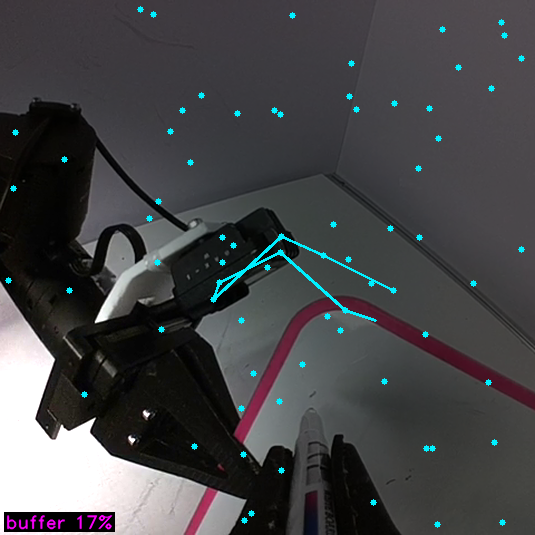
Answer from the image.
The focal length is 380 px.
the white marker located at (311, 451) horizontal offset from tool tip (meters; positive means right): -0.002
